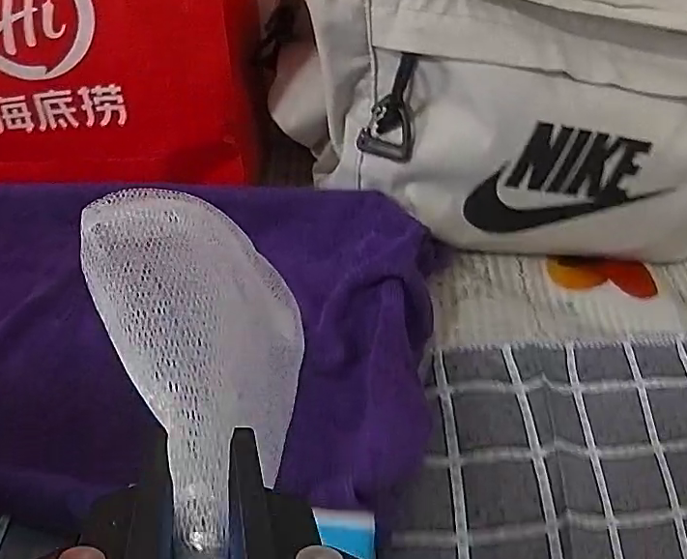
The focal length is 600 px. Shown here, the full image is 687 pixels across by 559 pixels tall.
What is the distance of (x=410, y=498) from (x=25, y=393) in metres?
0.202

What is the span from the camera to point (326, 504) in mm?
197

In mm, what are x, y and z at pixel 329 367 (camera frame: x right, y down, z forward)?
(-7, 44, 296)

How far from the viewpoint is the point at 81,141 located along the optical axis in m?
0.341

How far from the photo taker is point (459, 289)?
0.356m

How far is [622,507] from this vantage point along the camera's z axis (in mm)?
256

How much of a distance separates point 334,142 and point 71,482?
246 millimetres

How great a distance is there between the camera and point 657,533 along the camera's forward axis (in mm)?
245

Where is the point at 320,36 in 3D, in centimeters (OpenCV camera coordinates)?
(-0.8, -13.8, 32.1)

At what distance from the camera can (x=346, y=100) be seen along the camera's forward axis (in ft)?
1.136

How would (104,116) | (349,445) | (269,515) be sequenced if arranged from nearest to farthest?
(269,515)
(349,445)
(104,116)

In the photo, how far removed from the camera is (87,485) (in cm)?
21.3

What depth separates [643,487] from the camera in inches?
10.39

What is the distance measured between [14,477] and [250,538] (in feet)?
0.608

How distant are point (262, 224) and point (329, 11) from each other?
133 millimetres

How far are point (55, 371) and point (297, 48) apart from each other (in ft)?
0.816

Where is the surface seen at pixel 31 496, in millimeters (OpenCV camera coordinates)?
(-125, 91, 210)

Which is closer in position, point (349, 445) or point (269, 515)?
point (269, 515)

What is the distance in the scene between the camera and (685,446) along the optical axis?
28.1 cm

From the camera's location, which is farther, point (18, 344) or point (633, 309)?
point (633, 309)

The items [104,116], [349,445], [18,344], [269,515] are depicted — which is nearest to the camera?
[269,515]

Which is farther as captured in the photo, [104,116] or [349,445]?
[104,116]
